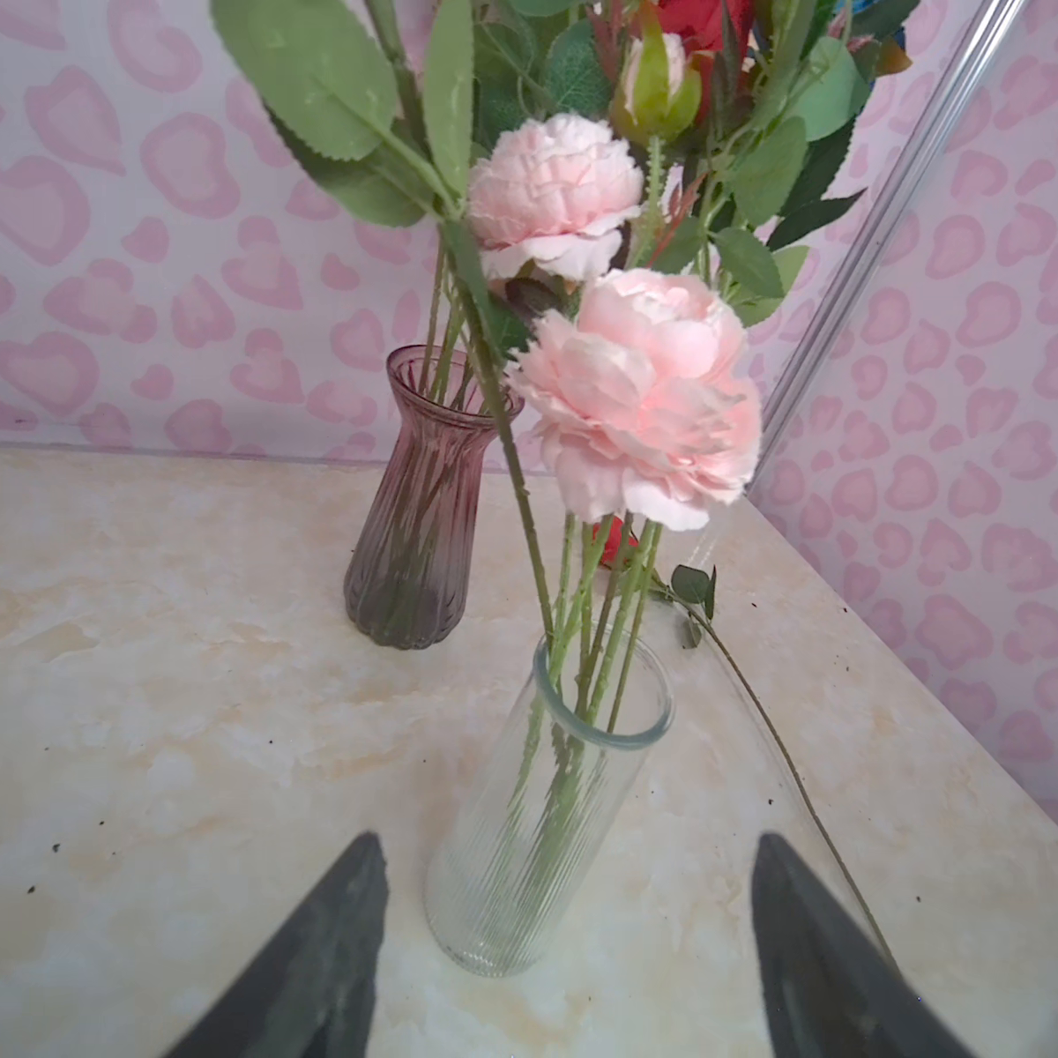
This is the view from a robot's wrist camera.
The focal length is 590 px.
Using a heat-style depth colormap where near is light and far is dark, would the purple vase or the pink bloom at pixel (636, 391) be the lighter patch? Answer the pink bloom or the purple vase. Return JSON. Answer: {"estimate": "the pink bloom"}
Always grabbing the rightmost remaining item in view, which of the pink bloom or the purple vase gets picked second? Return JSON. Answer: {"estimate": "the purple vase"}
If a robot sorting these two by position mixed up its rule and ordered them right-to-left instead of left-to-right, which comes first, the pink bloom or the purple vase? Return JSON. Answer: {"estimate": "the pink bloom"}
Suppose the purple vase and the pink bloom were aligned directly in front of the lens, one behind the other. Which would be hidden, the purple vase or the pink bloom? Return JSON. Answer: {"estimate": "the purple vase"}
